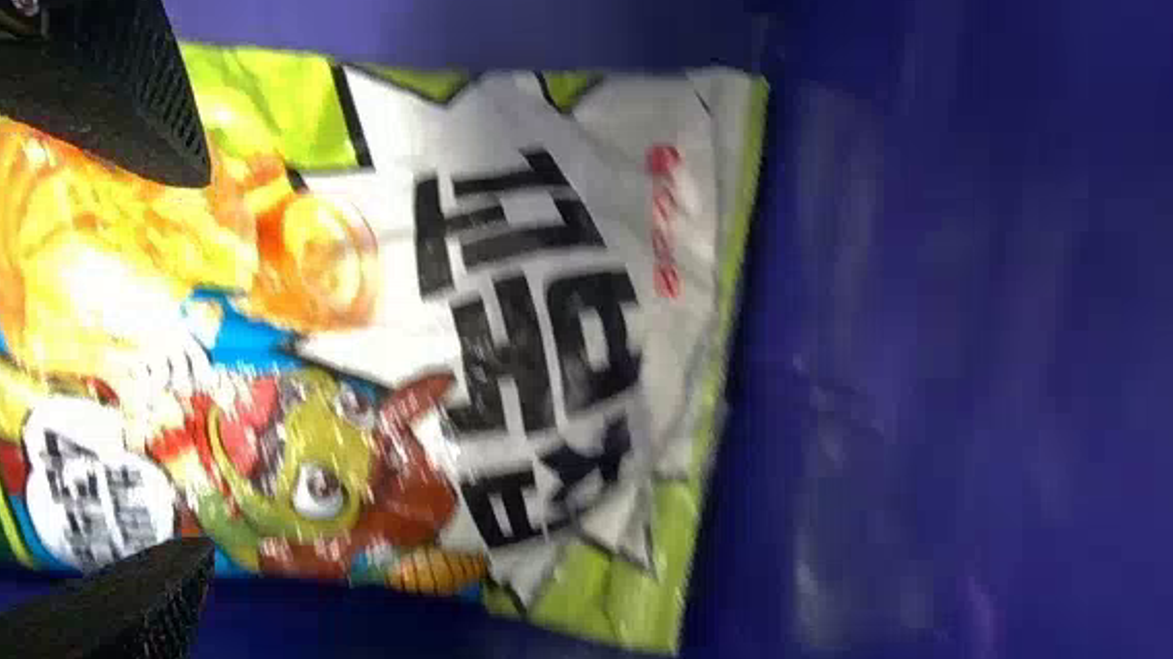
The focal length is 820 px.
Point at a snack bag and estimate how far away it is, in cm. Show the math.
Position in the image: (414, 358)
Opposite edges: (275, 573), (323, 59)
Size in the image = sqrt((323 - 275)^2 + (573 - 59)^2) = 516 px
Physical size ≈ 14.1 cm
Depth = focal length * physical size / size in the image = 820 * 14.1 / 516 = 22.4 cm
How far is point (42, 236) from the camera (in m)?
0.194
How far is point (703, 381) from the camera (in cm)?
23.5
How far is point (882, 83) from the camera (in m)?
0.192
